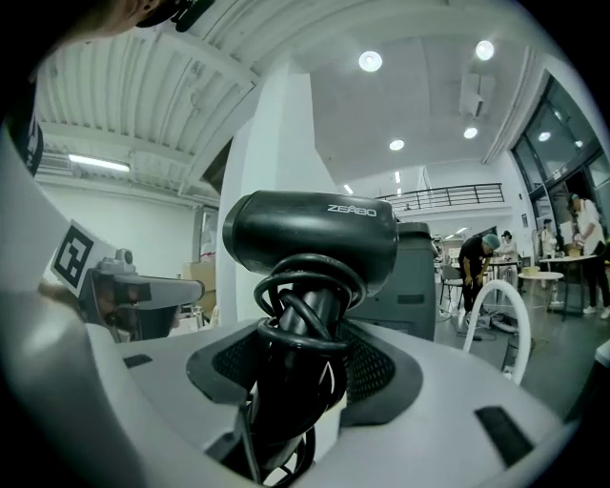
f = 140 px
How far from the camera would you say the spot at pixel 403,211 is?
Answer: 4.59 m
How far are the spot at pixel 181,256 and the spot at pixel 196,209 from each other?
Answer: 1.18 m
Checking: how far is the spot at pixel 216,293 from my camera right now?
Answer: 1.12 m
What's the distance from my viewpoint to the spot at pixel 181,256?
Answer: 2.63 m
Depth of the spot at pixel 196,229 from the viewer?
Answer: 1.79 m
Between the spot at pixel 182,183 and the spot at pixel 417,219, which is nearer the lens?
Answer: The spot at pixel 182,183
